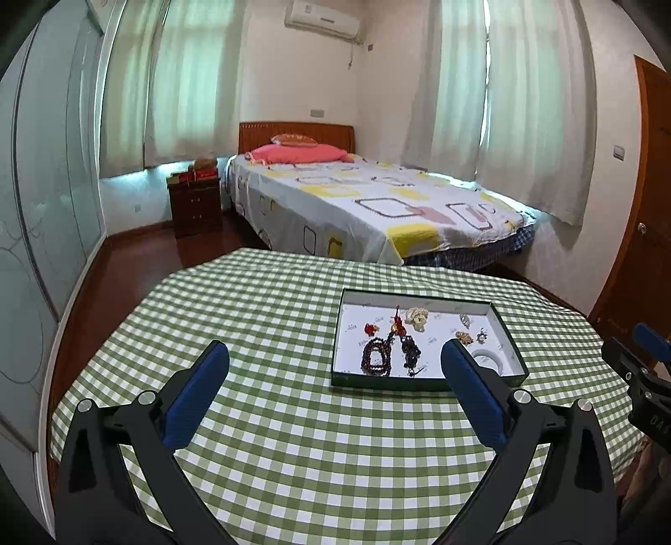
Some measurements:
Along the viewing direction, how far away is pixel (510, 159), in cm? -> 136.8 cm
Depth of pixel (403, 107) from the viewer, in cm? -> 210.1 cm
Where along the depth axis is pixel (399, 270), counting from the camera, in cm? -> 67.9 cm
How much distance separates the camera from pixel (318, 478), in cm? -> 22.2 cm
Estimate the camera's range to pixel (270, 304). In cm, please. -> 50.2 cm
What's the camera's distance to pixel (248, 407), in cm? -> 29.8 cm
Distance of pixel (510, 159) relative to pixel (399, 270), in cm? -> 146.3 cm
